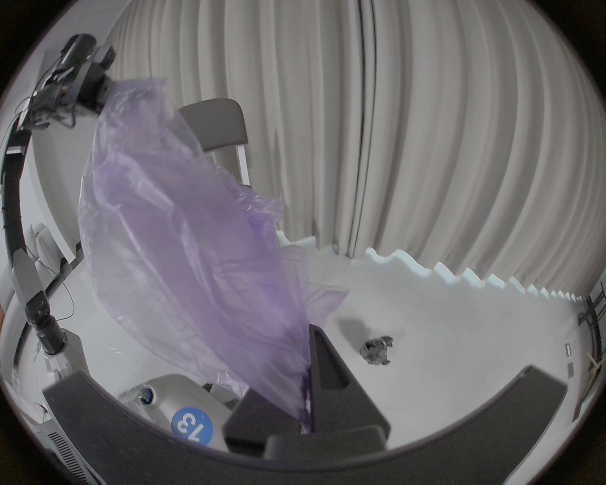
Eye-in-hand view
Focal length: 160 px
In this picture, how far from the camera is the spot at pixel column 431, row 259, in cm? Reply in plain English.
The image puts the spot at pixel column 431, row 259 at a depth of 70.0 cm.
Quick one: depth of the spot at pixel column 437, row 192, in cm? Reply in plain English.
Measured from the camera, the spot at pixel column 437, row 192 is 57.7 cm away.
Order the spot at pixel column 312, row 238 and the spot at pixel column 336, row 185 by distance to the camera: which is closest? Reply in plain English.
In this photo, of the spot at pixel column 312, row 238 and the spot at pixel column 336, row 185, the one closer to the camera is the spot at pixel column 336, row 185.
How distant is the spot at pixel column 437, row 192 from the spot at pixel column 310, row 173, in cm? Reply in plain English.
Going straight from the spot at pixel column 310, row 173 to the spot at pixel column 437, row 192 covers 61.4 cm.
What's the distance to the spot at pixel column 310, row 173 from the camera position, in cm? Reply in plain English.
Seen from the camera, the spot at pixel column 310, row 173 lies at a depth of 79.6 cm.
